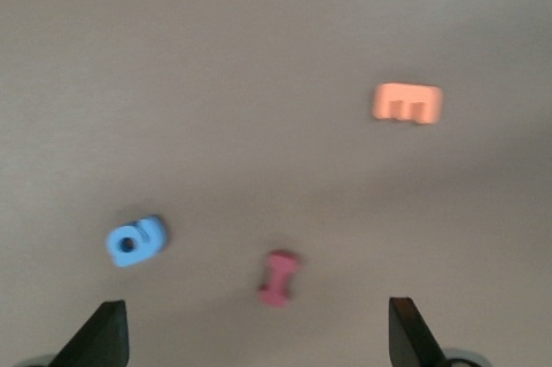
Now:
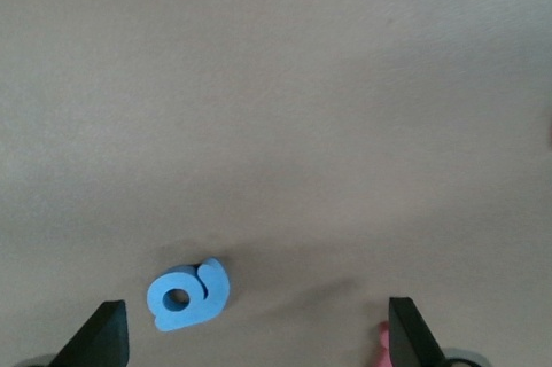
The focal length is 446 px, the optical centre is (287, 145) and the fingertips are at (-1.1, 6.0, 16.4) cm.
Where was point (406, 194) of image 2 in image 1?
[274, 159]
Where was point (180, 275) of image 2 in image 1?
[128, 228]
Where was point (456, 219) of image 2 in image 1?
[309, 175]
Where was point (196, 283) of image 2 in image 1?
[141, 232]
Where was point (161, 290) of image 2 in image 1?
[115, 239]
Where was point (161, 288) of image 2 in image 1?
[115, 237]
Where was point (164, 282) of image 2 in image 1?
[117, 233]
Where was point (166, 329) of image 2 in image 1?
[121, 265]
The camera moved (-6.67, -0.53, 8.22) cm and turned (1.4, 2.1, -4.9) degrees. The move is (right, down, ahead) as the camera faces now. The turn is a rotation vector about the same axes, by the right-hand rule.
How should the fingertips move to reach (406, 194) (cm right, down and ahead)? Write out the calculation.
In image 1: (274, 159)
Lens distortion: small
Without the rotation = (274, 159) rotated by (-1.4, -2.1, 4.9) degrees = (256, 168)
Disparity in x = 256 - 406 = -150 px
Pixels from centre = 256 - 287 = -31 px
Depth = (focal length · move right - pixels from centre · move ahead) / disparity = (446 · (-6.67) - (-31) · 8.22) / (-150) = (-2974.82 - (-254.82)) / (-150) = -2720 / (-150) = 18.1 cm
Right of the camera = (x - centre x) · depth / focal length = (406 - 287) · 18.1 / 446 = 4.8 cm
Down from the camera = (y - centre y) · depth / focal length = (194 - 145) · 18.1 / 446 = 2.0 cm
Offset = (right, down, depth) - fingertips = (4.8, 2.0, 18.1) - (-1.1, 6.0, 16.4) = (5.9, -4.0, 1.7) cm
Would the fingertips close on that exact spot? no
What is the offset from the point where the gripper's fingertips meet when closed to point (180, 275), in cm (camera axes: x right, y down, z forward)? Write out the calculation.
In image 1: (128, 228)
Lens distortion: small
Without the rotation = (128, 228) rotated by (-1.4, -2.1, 4.9) degrees = (101, 226)
Disparity in x = 101 - 180 = -79 px
Pixels from centre = 101 - 287 = -186 px
Depth = (focal length · move right - pixels from centre · move ahead) / disparity = (446 · (-6.67) - (-186) · 8.22) / (-79) = (-2974.82 - (-1528.92)) / (-79) = -1445.9 / (-79) = 18.3 cm
Right of the camera = (x - centre x) · depth / focal length = (180 - 287) · 18.3 / 446 = -4.4 cm
Down from the camera = (y - centre y) · depth / focal length = (275 - 145) · 18.3 / 446 = 5.3 cm
Offset = (right, down, depth) - fingertips = (-4.4, 5.3, 18.3) - (-1.1, 6.0, 16.4) = (-3.3, -0.7, 1.9) cm
Would the fingertips close on that exact spot? no
